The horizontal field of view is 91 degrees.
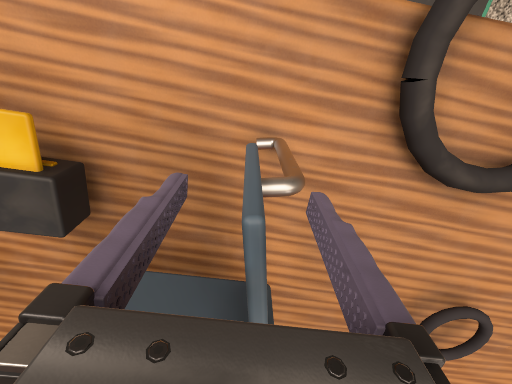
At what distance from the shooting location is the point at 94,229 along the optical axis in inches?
15.84

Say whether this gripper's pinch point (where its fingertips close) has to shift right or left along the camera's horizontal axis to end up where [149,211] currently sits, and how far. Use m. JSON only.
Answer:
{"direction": "left", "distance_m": 0.044}

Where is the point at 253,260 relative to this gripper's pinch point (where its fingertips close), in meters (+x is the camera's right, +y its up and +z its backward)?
(0.003, -0.034, 0.037)

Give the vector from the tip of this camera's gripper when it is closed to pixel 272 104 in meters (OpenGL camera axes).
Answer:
(0.026, 0.115, -0.159)

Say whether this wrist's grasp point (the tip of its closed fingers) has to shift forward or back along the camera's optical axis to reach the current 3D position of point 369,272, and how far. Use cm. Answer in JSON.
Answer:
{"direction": "back", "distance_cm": 7.0}

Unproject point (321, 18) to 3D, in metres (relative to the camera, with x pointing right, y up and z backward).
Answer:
(0.075, 0.199, -0.288)

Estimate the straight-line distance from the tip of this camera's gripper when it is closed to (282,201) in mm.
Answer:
225

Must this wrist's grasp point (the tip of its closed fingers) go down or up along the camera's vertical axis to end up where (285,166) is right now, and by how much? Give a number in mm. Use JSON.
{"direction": "up", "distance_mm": 25}

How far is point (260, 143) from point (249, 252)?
213 mm

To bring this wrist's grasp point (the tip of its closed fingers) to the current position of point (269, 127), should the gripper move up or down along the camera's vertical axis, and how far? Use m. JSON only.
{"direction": "up", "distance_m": 0.089}

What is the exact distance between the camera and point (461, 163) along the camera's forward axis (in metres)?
0.334

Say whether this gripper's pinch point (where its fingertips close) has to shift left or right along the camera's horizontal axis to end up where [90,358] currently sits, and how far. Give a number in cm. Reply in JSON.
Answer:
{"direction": "left", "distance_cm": 2.7}

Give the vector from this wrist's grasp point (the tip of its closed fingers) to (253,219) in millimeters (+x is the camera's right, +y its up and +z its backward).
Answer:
(3, -12, 46)

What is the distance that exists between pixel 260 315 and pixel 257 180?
82 millimetres

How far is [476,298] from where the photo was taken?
19.16 inches

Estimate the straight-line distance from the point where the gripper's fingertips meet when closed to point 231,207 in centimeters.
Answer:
22.6

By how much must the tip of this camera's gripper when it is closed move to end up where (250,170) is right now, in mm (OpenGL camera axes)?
(1, 17, -13)

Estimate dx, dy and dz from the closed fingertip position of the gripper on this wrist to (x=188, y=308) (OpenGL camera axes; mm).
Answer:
(-70, -128, -111)

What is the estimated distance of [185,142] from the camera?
0.346 metres
